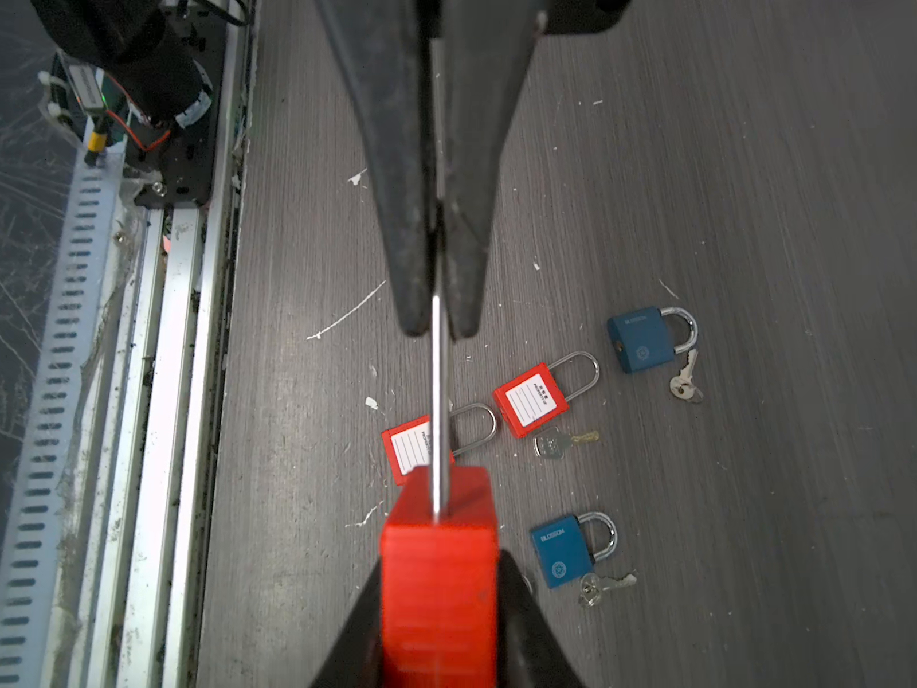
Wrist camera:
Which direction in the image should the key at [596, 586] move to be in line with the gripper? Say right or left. left
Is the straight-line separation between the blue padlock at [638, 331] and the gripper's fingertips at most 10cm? no
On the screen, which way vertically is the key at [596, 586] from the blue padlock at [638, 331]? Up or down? down
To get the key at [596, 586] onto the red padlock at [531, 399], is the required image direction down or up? up
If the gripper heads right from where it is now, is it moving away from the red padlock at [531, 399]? no
